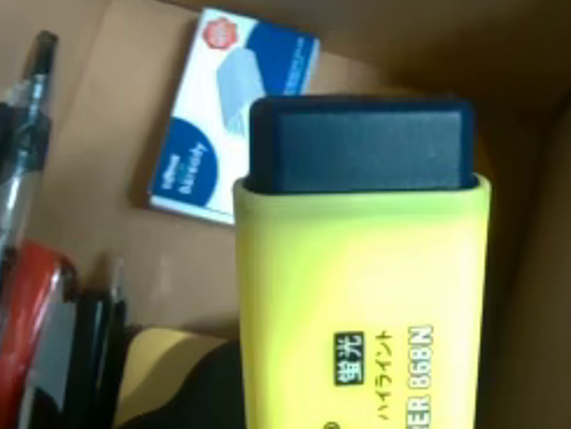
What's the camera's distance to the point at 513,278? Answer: 19.0 cm
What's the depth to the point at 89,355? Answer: 18.3 cm
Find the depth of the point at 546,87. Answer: 18.7 cm
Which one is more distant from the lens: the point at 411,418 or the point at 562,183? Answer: the point at 562,183
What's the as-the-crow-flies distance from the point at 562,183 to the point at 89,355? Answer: 11.8 cm
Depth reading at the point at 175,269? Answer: 20.2 cm
